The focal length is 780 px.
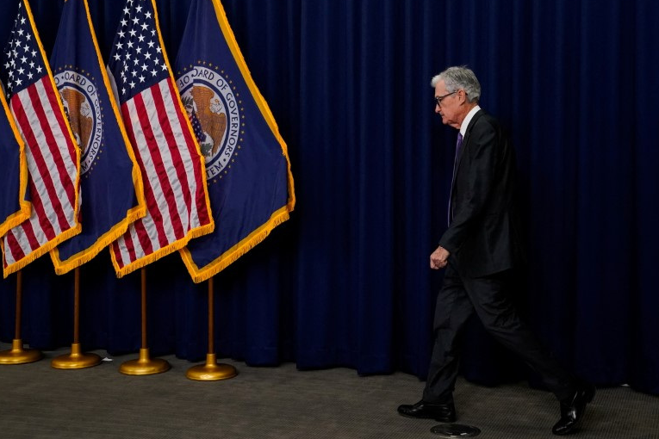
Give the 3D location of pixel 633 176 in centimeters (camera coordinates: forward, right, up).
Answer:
(353, 138, 19)

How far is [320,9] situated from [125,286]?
1928 mm

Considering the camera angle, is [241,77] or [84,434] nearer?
[84,434]

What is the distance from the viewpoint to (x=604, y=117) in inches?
139

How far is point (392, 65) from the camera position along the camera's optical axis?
3.90 m

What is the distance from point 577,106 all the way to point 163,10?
232 cm

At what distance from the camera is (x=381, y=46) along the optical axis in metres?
3.95

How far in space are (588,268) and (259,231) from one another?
5.18 ft

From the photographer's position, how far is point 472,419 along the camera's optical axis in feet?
10.5

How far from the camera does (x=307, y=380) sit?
388 centimetres

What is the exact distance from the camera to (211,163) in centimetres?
393

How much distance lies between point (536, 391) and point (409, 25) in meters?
1.87

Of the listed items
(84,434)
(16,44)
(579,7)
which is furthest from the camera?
(16,44)

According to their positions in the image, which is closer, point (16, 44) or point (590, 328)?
point (590, 328)

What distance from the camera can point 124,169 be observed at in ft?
13.1

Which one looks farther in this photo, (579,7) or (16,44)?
(16,44)

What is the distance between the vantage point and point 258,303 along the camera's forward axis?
13.7 feet

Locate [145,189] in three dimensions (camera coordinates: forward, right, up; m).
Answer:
(3.99, -0.95, 0.15)

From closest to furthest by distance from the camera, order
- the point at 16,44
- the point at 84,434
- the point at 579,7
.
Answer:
the point at 84,434 → the point at 579,7 → the point at 16,44

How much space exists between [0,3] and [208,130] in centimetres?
182

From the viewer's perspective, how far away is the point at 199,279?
3960 mm

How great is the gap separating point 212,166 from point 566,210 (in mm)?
1743

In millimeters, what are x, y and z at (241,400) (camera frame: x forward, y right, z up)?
(3506, -396, -817)
